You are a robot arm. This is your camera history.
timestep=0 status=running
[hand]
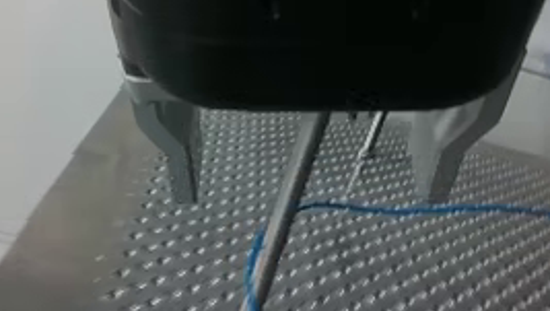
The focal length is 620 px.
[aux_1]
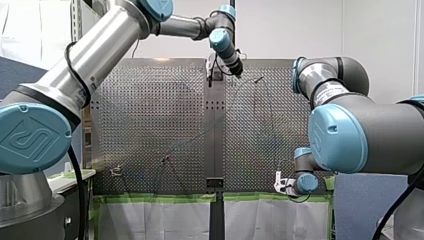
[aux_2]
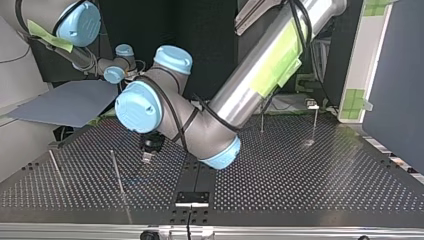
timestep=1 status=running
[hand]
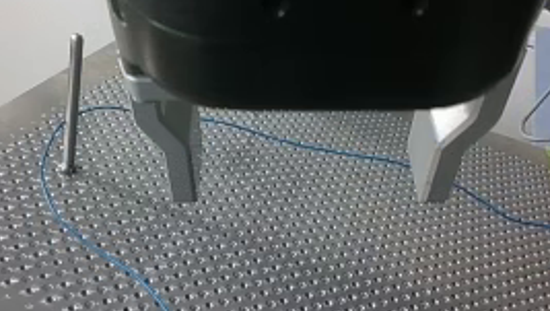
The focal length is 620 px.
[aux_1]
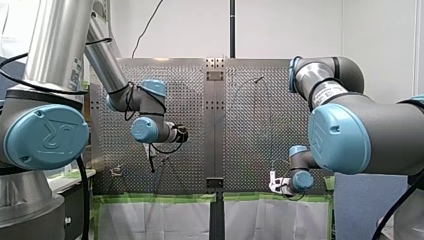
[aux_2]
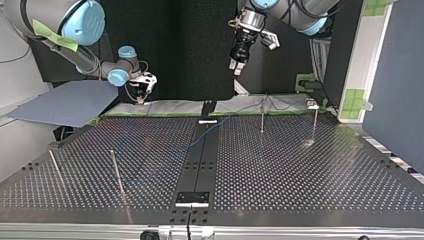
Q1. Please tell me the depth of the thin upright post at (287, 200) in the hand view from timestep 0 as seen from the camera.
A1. 290 mm

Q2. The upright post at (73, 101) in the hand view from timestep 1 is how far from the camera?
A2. 630 mm

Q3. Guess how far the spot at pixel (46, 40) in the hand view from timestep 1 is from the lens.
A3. 1734 mm

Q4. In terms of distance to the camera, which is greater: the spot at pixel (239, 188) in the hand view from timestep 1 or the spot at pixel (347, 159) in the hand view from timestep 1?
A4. the spot at pixel (347, 159) in the hand view from timestep 1

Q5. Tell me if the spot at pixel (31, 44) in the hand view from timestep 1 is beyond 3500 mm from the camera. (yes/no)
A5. no

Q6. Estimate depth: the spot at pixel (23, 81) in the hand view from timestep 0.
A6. 1235 mm

